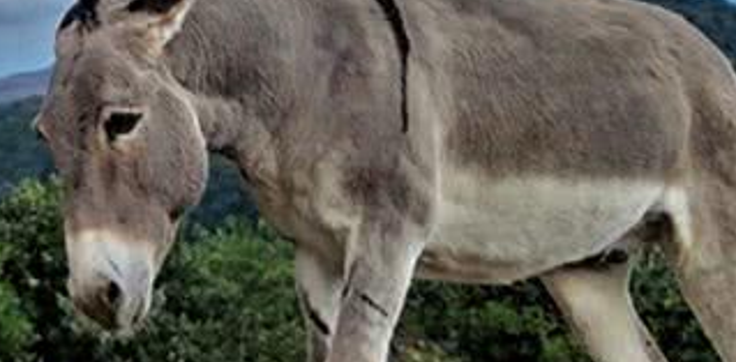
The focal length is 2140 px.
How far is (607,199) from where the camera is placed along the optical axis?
9.48 meters

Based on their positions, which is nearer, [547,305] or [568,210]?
[568,210]

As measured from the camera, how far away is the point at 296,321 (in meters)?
33.0

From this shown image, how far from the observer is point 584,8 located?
998 cm

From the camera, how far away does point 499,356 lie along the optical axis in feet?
84.1

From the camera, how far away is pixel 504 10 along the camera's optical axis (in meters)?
9.47

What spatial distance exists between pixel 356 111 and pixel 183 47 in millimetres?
722

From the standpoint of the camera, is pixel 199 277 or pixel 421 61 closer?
pixel 421 61

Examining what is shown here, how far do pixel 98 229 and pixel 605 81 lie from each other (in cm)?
285

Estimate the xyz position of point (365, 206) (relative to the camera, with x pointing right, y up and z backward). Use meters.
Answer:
(-0.01, -0.10, -8.34)

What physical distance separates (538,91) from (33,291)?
20.8m

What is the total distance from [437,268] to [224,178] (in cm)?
4011

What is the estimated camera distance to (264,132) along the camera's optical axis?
8377 mm

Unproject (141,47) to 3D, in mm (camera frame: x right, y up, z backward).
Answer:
(-855, 506, -8072)

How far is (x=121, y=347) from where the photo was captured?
97.6ft

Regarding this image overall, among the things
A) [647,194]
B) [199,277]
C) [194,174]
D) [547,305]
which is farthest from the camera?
[199,277]

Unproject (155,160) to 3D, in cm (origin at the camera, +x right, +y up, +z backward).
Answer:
(-78, 8, -789)

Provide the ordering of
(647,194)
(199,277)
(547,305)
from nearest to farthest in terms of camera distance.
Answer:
(647,194)
(547,305)
(199,277)

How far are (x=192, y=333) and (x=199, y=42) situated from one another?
23.1 meters

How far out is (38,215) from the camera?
29.4 metres

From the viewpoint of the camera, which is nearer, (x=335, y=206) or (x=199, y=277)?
(x=335, y=206)

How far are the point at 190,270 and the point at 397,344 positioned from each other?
4.47 metres

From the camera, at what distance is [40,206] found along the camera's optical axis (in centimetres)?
2964
